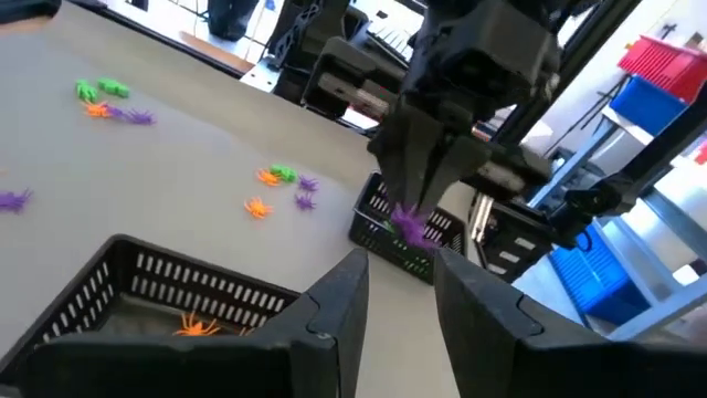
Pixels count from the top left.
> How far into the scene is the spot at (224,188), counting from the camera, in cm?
42.6 cm
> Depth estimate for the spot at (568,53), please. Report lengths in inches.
20.5 in
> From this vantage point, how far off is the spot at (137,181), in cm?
37.4 cm
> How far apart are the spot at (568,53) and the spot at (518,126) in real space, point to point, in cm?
12.3 cm
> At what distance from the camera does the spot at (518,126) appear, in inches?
23.1 in
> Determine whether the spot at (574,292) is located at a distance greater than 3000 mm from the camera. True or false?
false
